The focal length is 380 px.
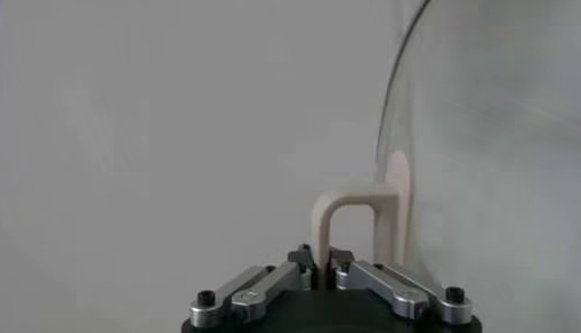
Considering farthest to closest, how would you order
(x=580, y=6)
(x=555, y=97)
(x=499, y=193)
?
(x=499, y=193), (x=555, y=97), (x=580, y=6)

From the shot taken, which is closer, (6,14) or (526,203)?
(526,203)

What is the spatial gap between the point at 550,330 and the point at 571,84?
0.600 ft

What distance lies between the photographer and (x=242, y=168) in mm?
601

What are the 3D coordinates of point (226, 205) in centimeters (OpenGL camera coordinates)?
(-10.4, -6.4, -61.6)

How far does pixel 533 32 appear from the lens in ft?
0.836

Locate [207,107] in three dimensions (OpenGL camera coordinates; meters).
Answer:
(-0.128, 0.090, -0.579)

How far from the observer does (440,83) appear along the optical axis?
16.65 inches

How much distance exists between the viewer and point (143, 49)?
1.834 feet

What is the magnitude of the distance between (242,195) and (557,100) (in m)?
0.458

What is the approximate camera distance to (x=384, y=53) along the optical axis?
1.835ft

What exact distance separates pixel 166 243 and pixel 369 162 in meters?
0.362

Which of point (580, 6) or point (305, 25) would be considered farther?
point (305, 25)

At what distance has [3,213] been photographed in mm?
620

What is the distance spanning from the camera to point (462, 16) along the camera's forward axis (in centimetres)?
34.9

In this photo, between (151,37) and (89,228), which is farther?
(89,228)

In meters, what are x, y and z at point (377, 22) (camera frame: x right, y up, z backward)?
(0.128, 0.213, -0.549)

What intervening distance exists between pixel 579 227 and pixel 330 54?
406mm

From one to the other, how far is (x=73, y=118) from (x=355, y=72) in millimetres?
439

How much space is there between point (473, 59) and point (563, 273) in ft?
0.643

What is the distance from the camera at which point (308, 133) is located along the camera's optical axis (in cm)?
58.8

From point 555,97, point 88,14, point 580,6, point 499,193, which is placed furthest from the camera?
point 88,14

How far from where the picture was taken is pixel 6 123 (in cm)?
58.6
